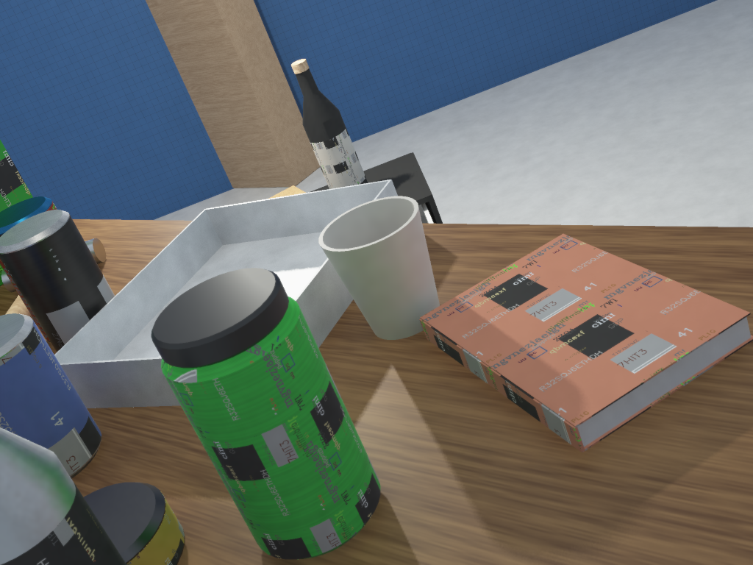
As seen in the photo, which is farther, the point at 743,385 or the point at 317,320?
the point at 317,320

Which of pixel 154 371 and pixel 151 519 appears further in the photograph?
pixel 154 371

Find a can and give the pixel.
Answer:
(55,274)

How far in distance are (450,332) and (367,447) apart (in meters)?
0.098

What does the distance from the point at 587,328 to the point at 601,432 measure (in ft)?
0.269

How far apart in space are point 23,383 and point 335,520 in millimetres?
261

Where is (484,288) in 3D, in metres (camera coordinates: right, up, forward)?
(0.075, -0.004, 0.687)

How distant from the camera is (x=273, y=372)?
0.486 m

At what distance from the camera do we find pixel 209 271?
92.7 cm

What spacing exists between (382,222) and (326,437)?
24.7 cm

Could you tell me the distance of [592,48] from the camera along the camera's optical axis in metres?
3.659

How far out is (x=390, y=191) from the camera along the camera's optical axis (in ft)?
2.786

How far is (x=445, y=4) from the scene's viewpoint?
3534 mm

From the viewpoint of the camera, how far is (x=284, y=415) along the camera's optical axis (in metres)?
0.495

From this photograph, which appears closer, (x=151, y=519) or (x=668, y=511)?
(x=668, y=511)

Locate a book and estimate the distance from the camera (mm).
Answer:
(584, 337), 594 mm

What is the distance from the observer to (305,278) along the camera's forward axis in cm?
84.0

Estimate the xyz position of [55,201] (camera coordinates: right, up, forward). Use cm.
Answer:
(-118.7, 30.0, 368.8)

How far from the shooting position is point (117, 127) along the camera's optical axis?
3.595 meters
